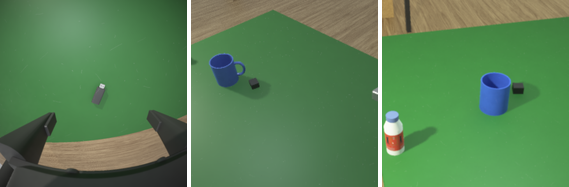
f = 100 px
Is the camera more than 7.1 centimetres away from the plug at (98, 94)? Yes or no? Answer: yes
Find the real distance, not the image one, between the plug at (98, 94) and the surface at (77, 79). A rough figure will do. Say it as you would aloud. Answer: four centimetres
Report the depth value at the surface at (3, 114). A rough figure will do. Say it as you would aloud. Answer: nineteen centimetres
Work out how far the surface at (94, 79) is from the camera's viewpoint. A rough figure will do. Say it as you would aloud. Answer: sixteen centimetres
